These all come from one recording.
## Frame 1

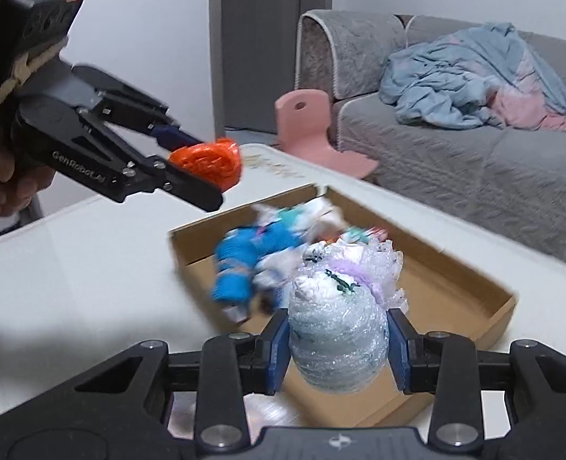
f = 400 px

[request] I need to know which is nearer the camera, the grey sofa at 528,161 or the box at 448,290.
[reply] the box
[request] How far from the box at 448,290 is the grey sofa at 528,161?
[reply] approximately 81.8 centimetres
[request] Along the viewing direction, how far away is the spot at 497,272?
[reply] approximately 43.3 centimetres
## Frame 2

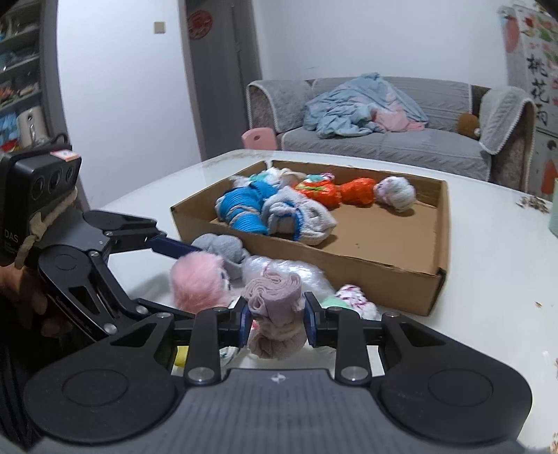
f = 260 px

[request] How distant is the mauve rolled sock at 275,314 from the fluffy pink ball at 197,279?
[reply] approximately 7.7 centimetres
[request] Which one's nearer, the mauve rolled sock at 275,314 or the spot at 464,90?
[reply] the mauve rolled sock at 275,314
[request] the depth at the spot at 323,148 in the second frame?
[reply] approximately 126.1 centimetres
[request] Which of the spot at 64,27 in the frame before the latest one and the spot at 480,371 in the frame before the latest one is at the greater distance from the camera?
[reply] the spot at 64,27 in the frame before the latest one
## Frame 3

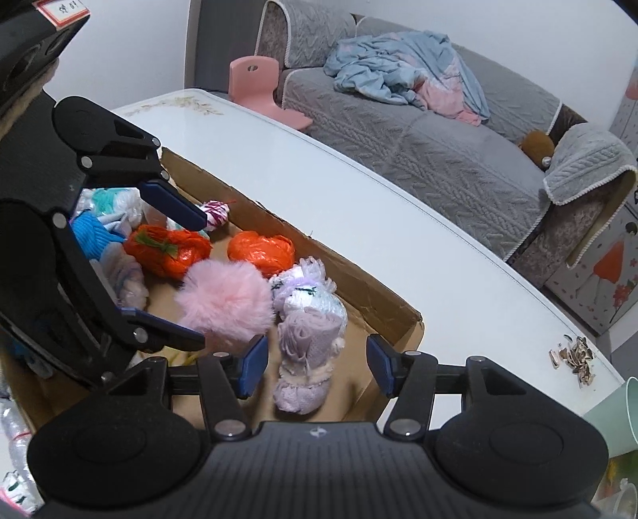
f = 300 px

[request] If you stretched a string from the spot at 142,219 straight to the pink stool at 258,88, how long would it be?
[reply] approximately 105.0 centimetres
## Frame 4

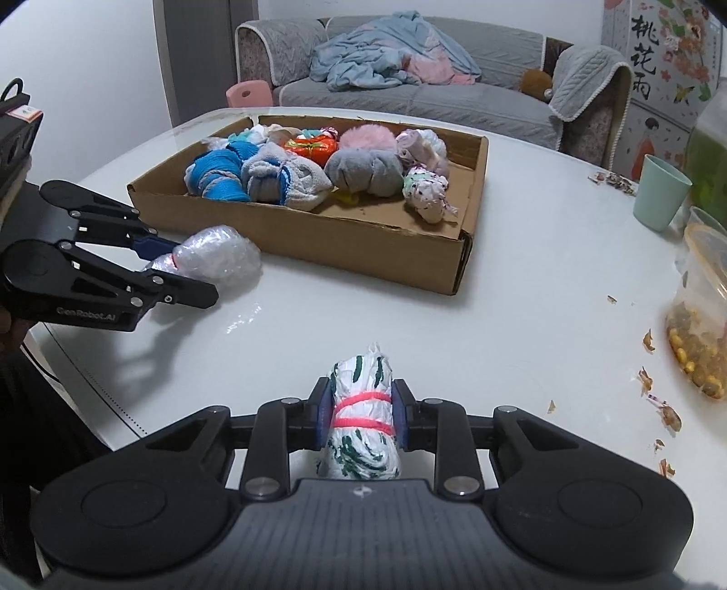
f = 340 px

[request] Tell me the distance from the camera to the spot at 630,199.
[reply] approximately 33.5 centimetres
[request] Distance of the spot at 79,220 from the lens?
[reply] approximately 14.4 centimetres
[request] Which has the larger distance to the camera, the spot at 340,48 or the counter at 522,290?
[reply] the spot at 340,48
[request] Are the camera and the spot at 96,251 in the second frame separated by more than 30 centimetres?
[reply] no
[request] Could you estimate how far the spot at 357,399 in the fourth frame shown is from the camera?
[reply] approximately 12.8 centimetres
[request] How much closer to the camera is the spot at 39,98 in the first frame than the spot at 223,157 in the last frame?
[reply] 7.2 centimetres
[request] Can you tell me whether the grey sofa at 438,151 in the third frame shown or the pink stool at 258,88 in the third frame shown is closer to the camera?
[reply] the grey sofa
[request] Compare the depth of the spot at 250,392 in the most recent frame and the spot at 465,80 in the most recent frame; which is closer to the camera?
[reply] the spot at 250,392 in the most recent frame
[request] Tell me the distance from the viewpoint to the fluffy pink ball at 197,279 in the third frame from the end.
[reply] approximately 16.9 centimetres
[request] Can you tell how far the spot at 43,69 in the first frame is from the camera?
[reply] approximately 20.5 centimetres
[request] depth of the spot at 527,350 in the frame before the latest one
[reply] approximately 23.9 centimetres
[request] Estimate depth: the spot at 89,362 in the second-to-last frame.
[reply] approximately 8.3 centimetres
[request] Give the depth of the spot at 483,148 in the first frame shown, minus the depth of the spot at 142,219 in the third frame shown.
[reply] 85.9 centimetres
